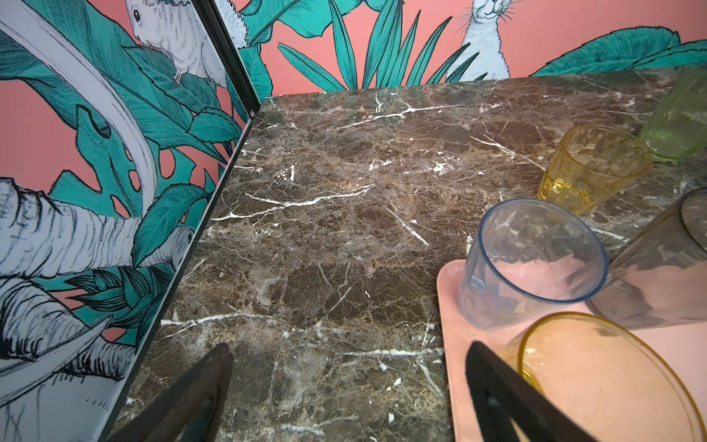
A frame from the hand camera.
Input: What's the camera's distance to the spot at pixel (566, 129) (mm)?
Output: Close to 433 millimeters.
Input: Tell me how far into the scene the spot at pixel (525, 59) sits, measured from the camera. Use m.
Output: It's 0.514 meters away.
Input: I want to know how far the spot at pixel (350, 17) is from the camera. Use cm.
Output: 49.1 centimeters, roughly.
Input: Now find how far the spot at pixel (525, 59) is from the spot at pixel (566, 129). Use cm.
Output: They're about 18.0 centimeters apart.
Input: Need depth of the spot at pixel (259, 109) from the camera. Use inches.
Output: It's roughly 23.7 inches from the lens.
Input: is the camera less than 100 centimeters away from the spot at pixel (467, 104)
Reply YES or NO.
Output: YES
